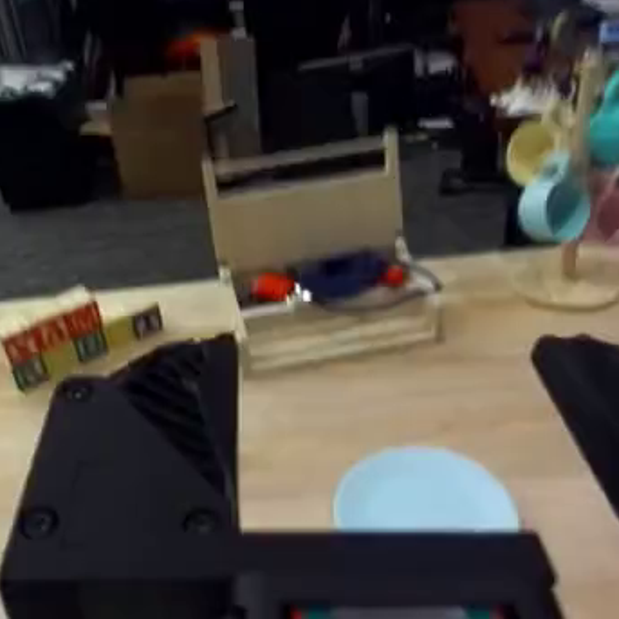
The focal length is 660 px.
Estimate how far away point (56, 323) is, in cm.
59.1
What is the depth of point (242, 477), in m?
0.480
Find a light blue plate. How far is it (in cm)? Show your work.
Position in the image: (417, 489)
Edges: (338, 489), (504, 489)
Size in the image = 504 − 338 = 166 px
True size ≈ 10.8 cm
Depth = focal length × true size ÷ size in the image = 660 × 10.8 ÷ 166 = 42.9 cm
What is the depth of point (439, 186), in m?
3.007
